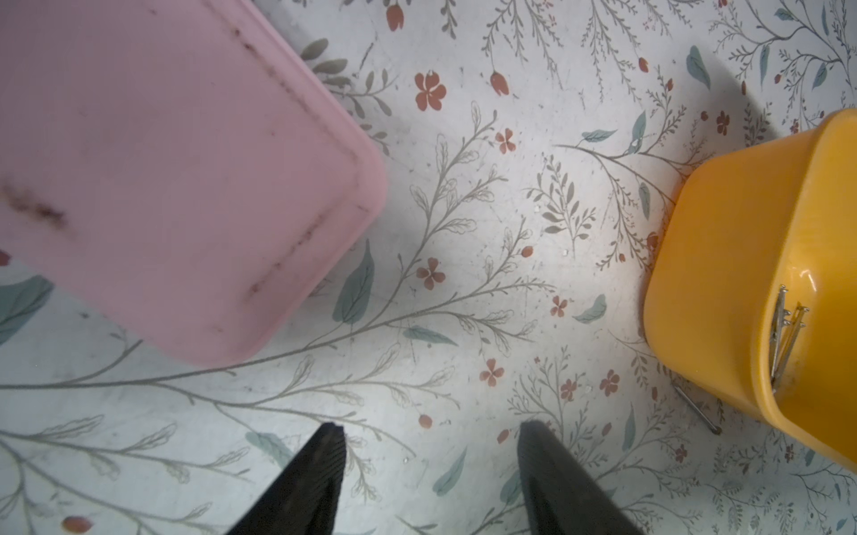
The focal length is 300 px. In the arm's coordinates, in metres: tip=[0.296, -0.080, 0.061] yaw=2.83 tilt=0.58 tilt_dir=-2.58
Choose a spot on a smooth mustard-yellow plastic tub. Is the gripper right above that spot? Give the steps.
Smooth mustard-yellow plastic tub: pixel (763, 224)
Where the gripper would land: (388, 378)
Gap right in the picture ≈ 0.176 m
Gap up in the picture ≈ 0.067 m
Picture right, in the arm's axes = (cos(yaw), sin(yaw)) = (cos(2.83), sin(2.83)) = (-0.952, 0.307)
Picture up, in the arm's axes = (-sin(yaw), cos(yaw)) = (-0.307, -0.952)
Move = gap right * picture right + gap up * picture up = 0.176 * (-0.952, 0.307) + 0.067 * (-0.307, -0.952) = (-0.188, -0.010) m
Target = tip + move = (0.296, -0.080) + (-0.188, -0.010) = (0.108, -0.090) m
Distance to move = sqrt((-0.188)^2 + (-0.010)^2) = 0.188 m
Lined up (within 0.02 m)? 0.188 >= 0.02, so no
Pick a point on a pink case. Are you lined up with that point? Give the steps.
Pink case: pixel (194, 183)
Where the gripper would land: (388, 378)
Gap right in the picture ≈ -0.063 m
Gap up in the picture ≈ 0.073 m
Picture right, in the arm's axes = (cos(yaw), sin(yaw)) = (cos(2.83), sin(2.83)) = (-0.952, 0.307)
Picture up, in the arm's axes = (-sin(yaw), cos(yaw)) = (-0.307, -0.952)
Move = gap right * picture right + gap up * picture up = -0.063 * (-0.952, 0.307) + 0.073 * (-0.307, -0.952) = (0.038, -0.089) m
Target = tip + move = (0.296, -0.080) + (0.038, -0.089) = (0.334, -0.169) m
Distance to move = sqrt(0.038^2 + (-0.089)^2) = 0.097 m
Lined up (within 0.02 m)? 0.097 >= 0.02, so no
